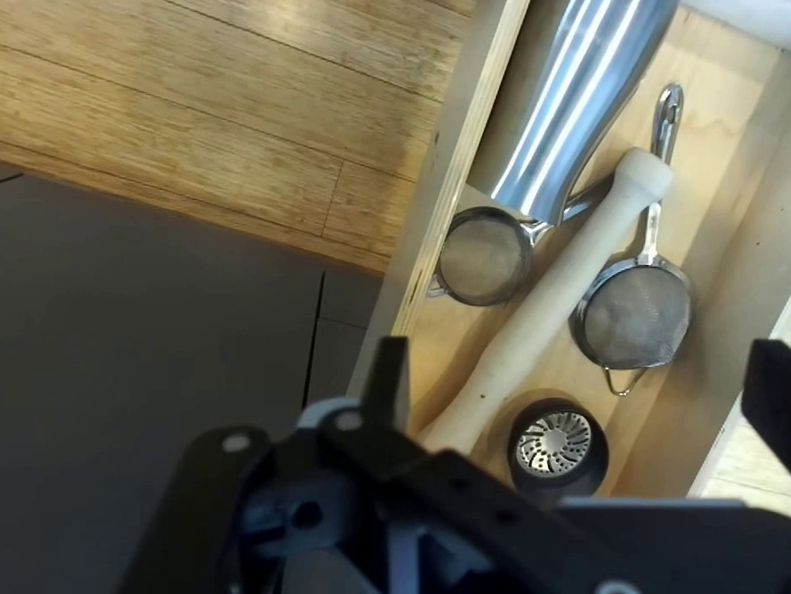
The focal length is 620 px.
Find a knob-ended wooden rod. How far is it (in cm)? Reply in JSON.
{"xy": [539, 321], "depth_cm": 46.1}
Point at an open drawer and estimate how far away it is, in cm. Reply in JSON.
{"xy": [444, 185], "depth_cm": 40.0}
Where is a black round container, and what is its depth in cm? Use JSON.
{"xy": [560, 449], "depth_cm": 53.0}
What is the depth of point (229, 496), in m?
0.094
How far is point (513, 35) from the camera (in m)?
0.376
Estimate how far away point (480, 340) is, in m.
0.497
